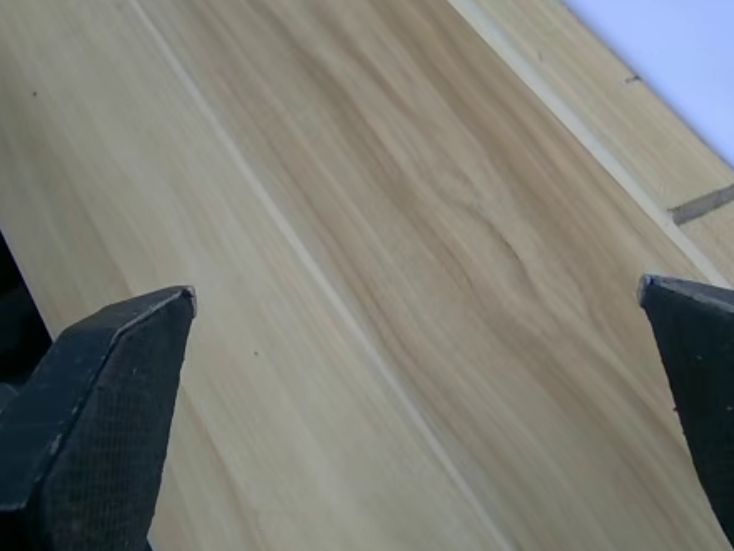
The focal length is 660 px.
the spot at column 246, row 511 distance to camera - 21 centimeters
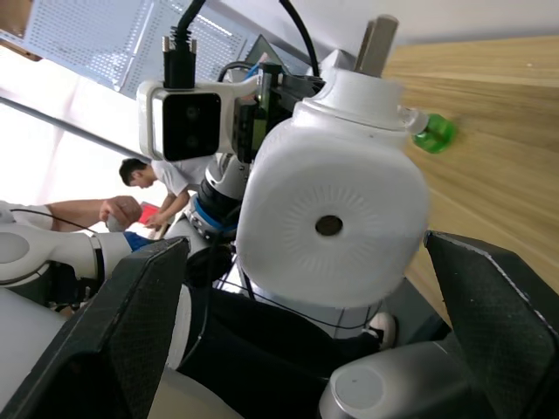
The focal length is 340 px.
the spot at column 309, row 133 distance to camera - 9 centimeters
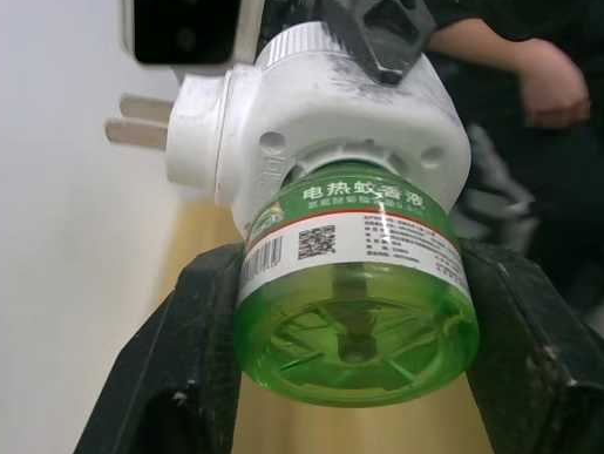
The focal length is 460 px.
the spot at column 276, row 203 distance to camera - 8 centimeters
